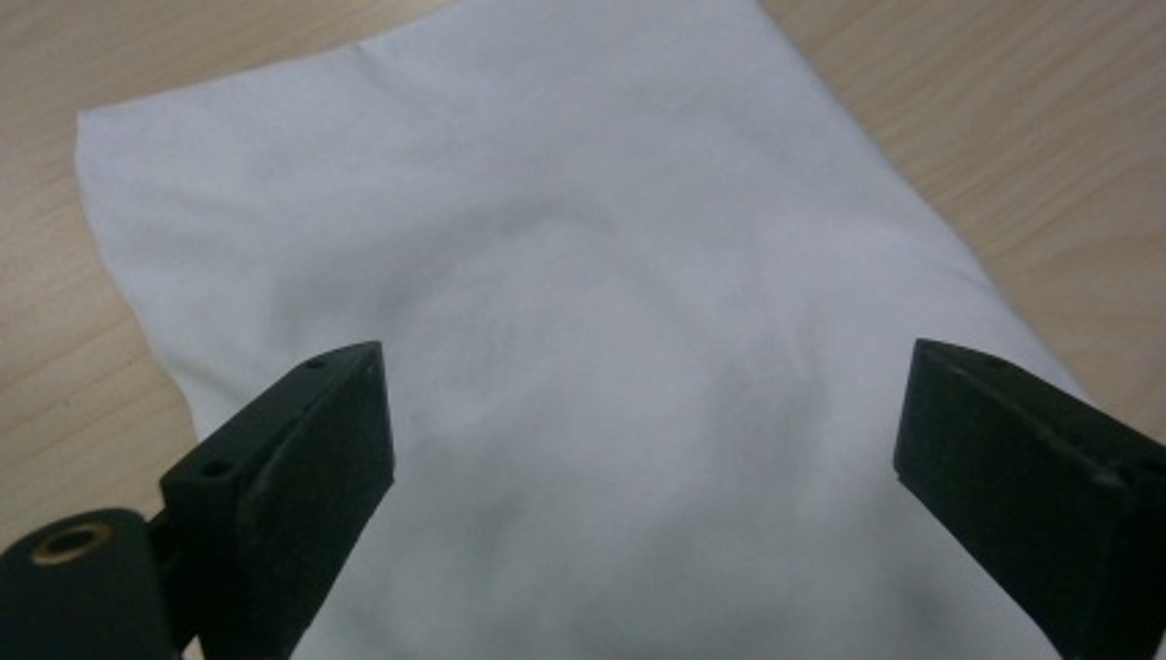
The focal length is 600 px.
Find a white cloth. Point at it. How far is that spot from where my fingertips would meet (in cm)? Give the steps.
Where the fingertips would meet: at (634, 370), depth: about 11.4 cm
White cloth: at (556, 191), depth: about 15.0 cm
Forward = object depth - fingertip depth = 15.0 - 11.4 = 3.6 cm
Right of the fingertips: about -1.6 cm
Down from the fingertips: about -4.2 cm
Distance = sqrt(forward^2 + right^2 + down^2) = sqrt(3.6^2 + (-1.6)^2 + (-4.2)^2) = 5.8 cm
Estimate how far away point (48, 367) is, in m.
0.144
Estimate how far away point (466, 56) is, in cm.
16.2
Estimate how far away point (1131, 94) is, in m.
0.160
